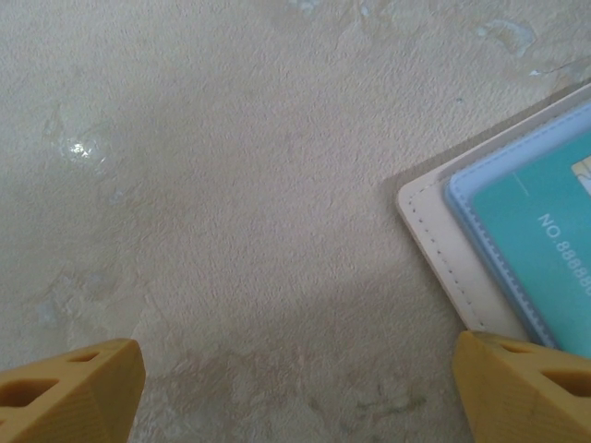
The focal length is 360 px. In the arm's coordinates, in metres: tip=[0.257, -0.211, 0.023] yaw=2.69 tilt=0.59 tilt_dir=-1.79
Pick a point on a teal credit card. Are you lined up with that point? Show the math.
Teal credit card: at (532, 212)
Where the gripper would land: (299, 343)
Error right in the image ≈ 0.058 m
Error up in the image ≈ 0.035 m
Image right, in the arm's axes = (cos(yaw), sin(yaw)) = (cos(2.69), sin(2.69)) = (-0.900, 0.436)
Image up, in the arm's axes = (-sin(yaw), cos(yaw)) = (-0.436, -0.900)
Move = error right * image right + error up * image up = 0.058 * (-0.900, 0.436) + 0.035 * (-0.436, -0.900) = (-0.067, -0.006) m
Goal = tip + move = (0.257, -0.211) + (-0.067, -0.006) = (0.190, -0.217) m
Distance to move = sqrt((-0.067)^2 + (-0.006)^2) = 0.067 m
Lined up (within 0.02 m)? 0.067 >= 0.02, so no
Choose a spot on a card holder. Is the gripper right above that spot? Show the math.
Card holder: at (434, 207)
Where the gripper would land: (299, 343)
Error right in the image ≈ 0.038 m
Error up in the image ≈ 0.038 m
Image right, in the arm's axes = (cos(yaw), sin(yaw)) = (cos(2.69), sin(2.69)) = (-0.900, 0.436)
Image up, in the arm's axes = (-sin(yaw), cos(yaw)) = (-0.436, -0.900)
Move = error right * image right + error up * image up = 0.038 * (-0.900, 0.436) + 0.038 * (-0.436, -0.900) = (-0.051, -0.018) m
Goal = tip + move = (0.257, -0.211) + (-0.051, -0.018) = (0.206, -0.229) m
Distance to move = sqrt((-0.051)^2 + (-0.018)^2) = 0.054 m
Lined up (within 0.02 m)? 0.054 >= 0.02, so no
